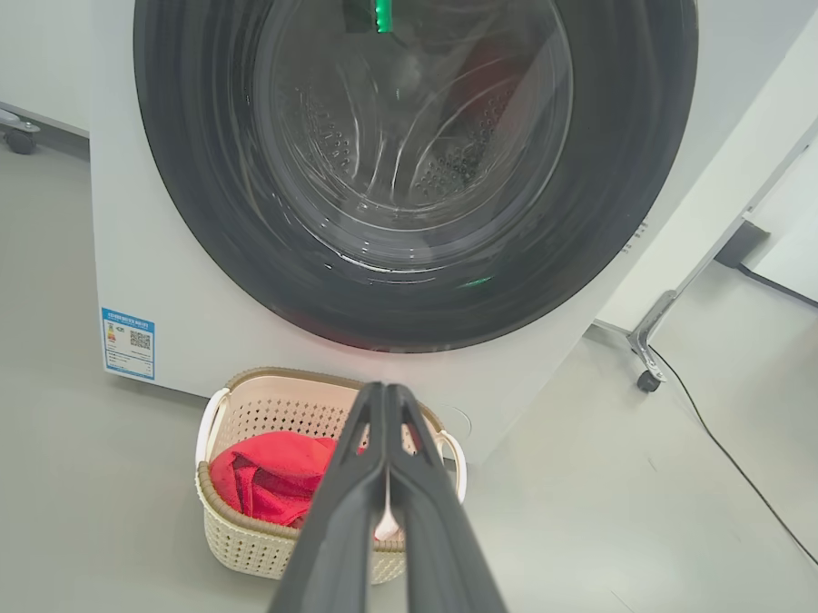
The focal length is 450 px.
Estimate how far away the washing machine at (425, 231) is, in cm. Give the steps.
Actual span: about 54.6 cm
Edge pixels: (94, 231), (642, 231)
Apparent span = 642 - 94 = 548 px
Distance = focal length * actual span / apparent span = 450 * 54.6 / 548 = 44.8 cm
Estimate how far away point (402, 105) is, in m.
0.44
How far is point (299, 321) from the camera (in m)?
0.49
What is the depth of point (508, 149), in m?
0.43
